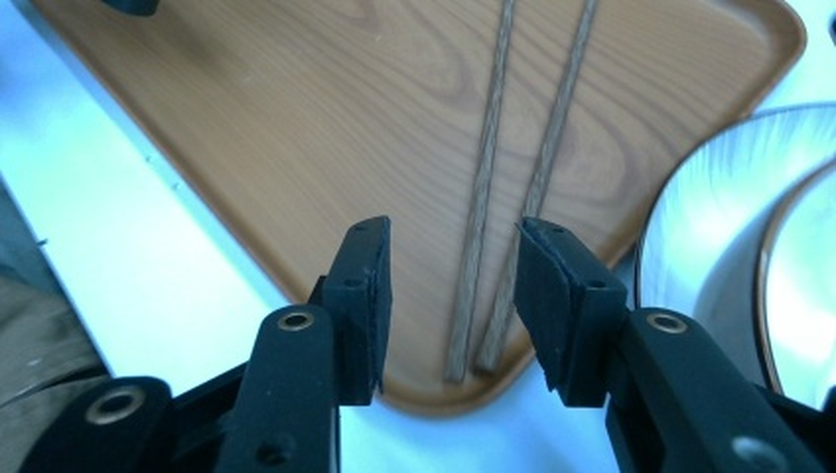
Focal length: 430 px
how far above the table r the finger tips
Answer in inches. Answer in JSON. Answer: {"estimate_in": 2.1}
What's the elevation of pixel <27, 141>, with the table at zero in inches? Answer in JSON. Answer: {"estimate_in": 0.0}
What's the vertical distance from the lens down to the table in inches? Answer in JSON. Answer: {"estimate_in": 6.2}
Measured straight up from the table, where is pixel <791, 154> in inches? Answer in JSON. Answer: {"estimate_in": 0.7}
